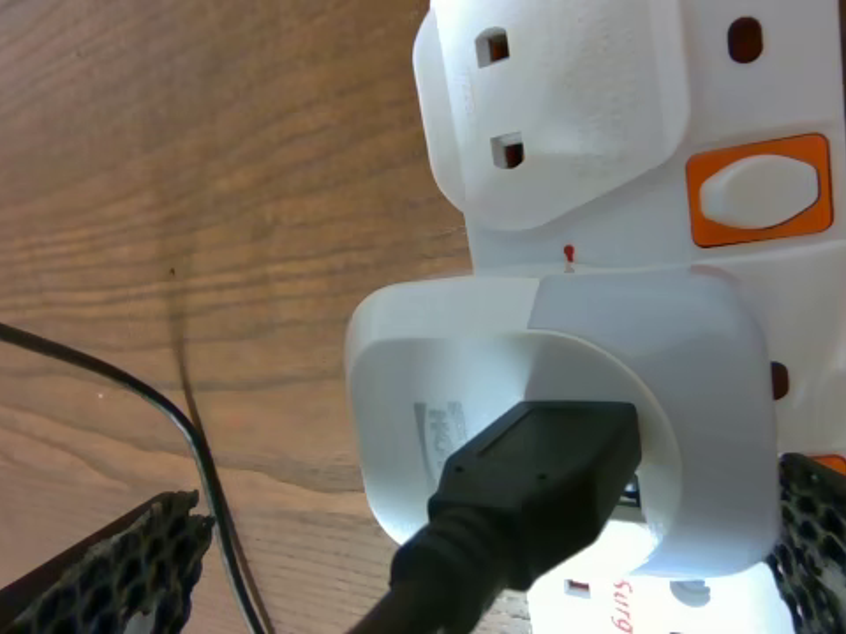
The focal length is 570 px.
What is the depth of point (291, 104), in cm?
16.5
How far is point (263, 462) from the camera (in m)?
0.206
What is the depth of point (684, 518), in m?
0.073
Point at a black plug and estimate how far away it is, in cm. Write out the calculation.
Position in the image: (538, 476)
Endpoints: (448, 462), (536, 576)
Apparent span = √((536 - 448)² + (576 - 462)²) = 144 px
True span ≈ 1.4 cm
Depth = focal length · true span / apparent span = 570 · 1.4 / 144 = 5.5 cm
